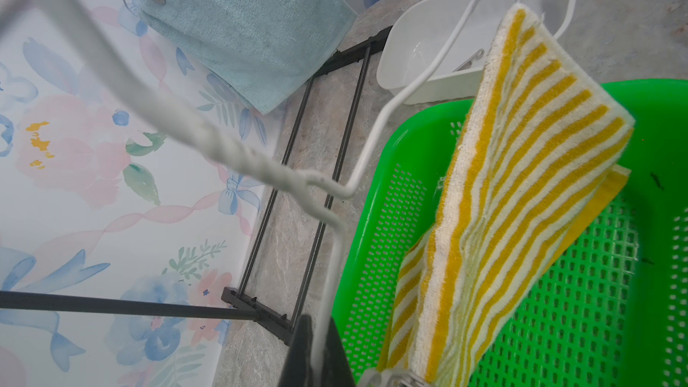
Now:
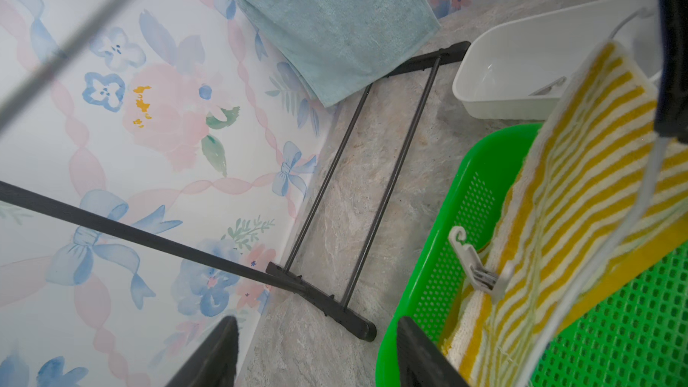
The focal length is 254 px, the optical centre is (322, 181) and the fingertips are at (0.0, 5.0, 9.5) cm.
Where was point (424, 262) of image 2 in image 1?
[349, 273]
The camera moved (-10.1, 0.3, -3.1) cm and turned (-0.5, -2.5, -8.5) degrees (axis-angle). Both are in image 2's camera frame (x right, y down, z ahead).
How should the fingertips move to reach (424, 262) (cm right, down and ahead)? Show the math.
Same point in image 1: (349, 273)
Lens distortion: small
Without the rotation = (349, 273) rotated by (0.5, 2.5, 8.5) degrees = (346, 275)
Disparity in x = 346 - 424 = -78 px
Pixels from centre = 346 - 322 = 24 px
Depth = (focal length * move right - pixels from centre * move ahead) / disparity = (254 * (-10.1) - 24 * (-3.1)) / (-78) = (-2565.4 - (-74.4)) / (-78) = -2491 / (-78) = 31.9 cm
Right of the camera ≈ 12.7 cm
Down from the camera ≈ 9.5 cm
From the fingertips = (right, down, depth) - fingertips = (12.7, 9.5, 31.9) - (0.0, 5.0, 9.5) = (12.7, 4.5, 22.4) cm
Would the fingertips close on that exact spot? no
